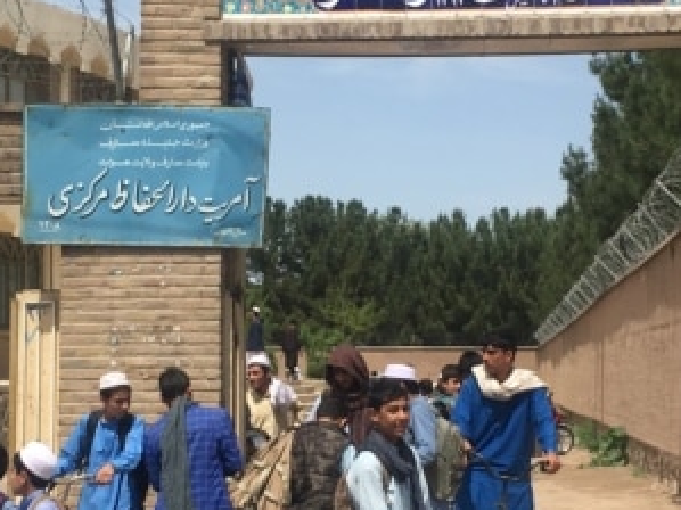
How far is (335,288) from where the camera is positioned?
5008 centimetres

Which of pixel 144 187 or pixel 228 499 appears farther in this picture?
pixel 144 187

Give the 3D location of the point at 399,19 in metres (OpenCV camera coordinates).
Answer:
(0.35, -1.42, 8.97)

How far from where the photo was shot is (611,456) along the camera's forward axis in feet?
74.9

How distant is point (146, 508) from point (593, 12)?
392 centimetres

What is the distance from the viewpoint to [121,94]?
9228 mm

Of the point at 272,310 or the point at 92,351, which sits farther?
the point at 272,310

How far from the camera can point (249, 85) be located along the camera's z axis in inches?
393

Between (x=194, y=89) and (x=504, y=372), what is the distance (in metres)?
2.57

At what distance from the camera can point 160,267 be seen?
8911 mm

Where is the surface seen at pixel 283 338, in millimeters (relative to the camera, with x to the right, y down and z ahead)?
(-619, 904, 15997)

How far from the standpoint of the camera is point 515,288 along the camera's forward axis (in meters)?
50.4

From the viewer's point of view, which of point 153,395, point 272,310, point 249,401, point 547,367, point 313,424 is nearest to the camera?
point 313,424

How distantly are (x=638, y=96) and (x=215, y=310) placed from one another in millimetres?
20008

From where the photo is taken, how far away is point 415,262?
5149cm

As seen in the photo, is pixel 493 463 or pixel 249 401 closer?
pixel 493 463

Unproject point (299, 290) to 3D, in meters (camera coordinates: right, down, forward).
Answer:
(-1.41, 1.21, 50.58)

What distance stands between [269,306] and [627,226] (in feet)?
99.9

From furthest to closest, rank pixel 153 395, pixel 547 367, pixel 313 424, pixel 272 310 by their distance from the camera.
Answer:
pixel 272 310, pixel 547 367, pixel 153 395, pixel 313 424

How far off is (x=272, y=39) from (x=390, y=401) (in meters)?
3.92

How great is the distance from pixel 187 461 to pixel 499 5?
137 inches

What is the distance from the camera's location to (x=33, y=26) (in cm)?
2087

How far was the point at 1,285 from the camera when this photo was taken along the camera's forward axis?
21041mm
